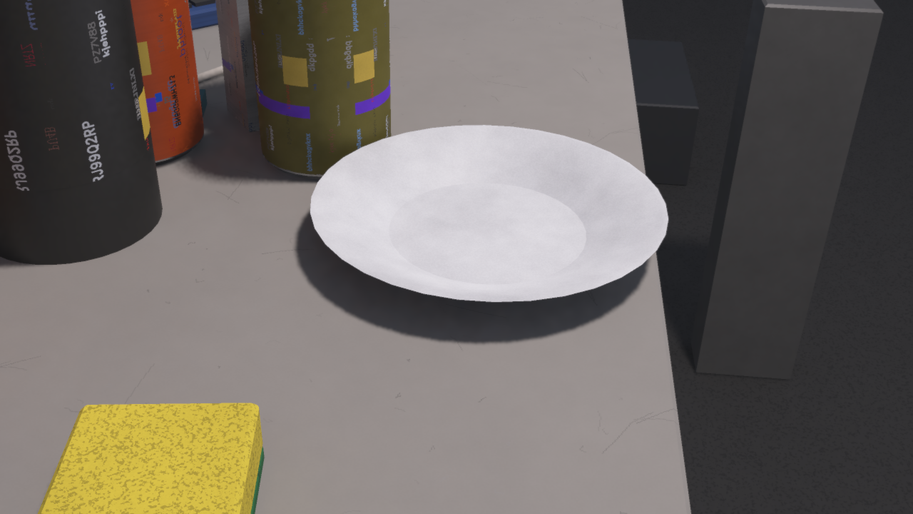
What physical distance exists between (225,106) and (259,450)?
331mm

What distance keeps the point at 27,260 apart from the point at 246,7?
0.187m

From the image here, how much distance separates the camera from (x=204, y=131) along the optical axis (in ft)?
1.975

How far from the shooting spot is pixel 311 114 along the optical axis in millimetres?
529

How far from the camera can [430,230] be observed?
0.503 m

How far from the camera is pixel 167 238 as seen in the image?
49.9 centimetres

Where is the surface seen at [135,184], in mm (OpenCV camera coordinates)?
(-154, -35, 484)

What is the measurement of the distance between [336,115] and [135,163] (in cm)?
10.8

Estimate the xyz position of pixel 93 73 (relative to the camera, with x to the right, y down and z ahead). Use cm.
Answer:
(-15.9, -8.1, 44.1)

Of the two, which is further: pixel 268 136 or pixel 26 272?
pixel 268 136

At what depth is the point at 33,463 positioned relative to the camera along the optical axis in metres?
0.365

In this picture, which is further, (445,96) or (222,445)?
(445,96)

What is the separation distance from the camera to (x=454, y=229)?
50.4 centimetres

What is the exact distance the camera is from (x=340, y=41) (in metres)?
0.510

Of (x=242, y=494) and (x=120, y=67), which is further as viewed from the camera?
(x=120, y=67)

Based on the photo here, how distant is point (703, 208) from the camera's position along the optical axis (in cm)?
245.8

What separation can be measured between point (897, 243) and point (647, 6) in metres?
1.707
